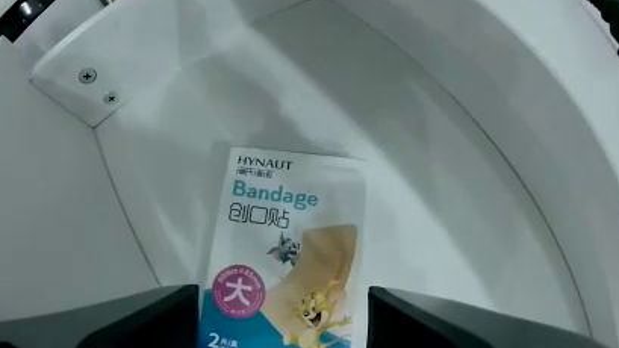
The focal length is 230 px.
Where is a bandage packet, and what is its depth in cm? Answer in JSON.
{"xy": [282, 265], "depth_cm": 12.6}
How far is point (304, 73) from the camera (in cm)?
18.3
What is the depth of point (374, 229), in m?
0.143
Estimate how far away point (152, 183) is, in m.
0.165
